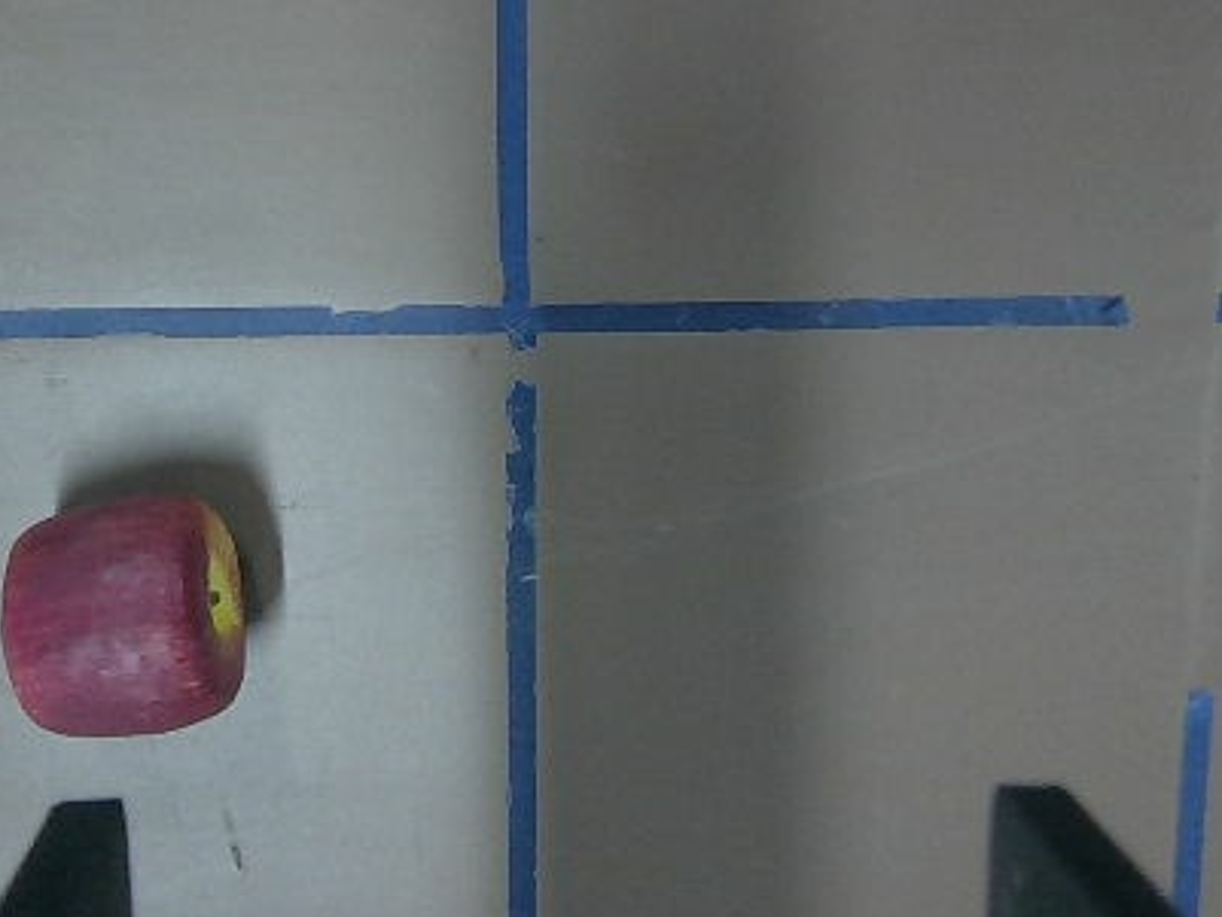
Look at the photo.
Q1. Depth of the red apple @ 123,592 from the viewer in millimeters?
A1. 426 millimeters.

Q2. How far should the jaws open to grab the red apple @ 123,592 in millimeters?
A2. 72 millimeters.

